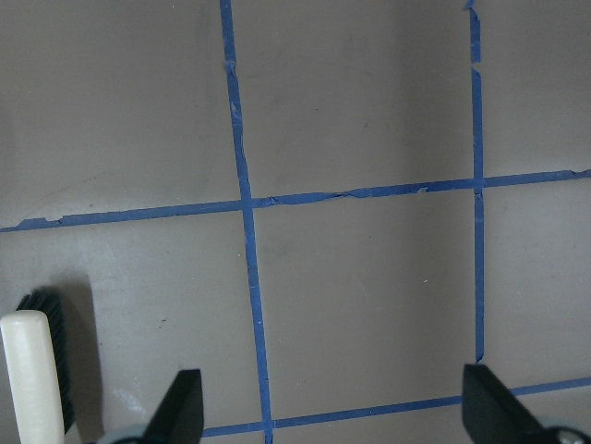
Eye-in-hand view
i need the depth for the spot at pixel [465, 377]
In mm, please. A rough figure will do. Answer in a sentence.
Answer: I'd estimate 142 mm.
What is the depth value of the spot at pixel [269, 140], in mm? A rough figure will do. Answer in a sentence.
Answer: That's 414 mm.
From where this photo was taken, how far away is the spot at pixel [210, 53], in mm? A rough figure will do. Tell me briefly.
Answer: Close to 396 mm.
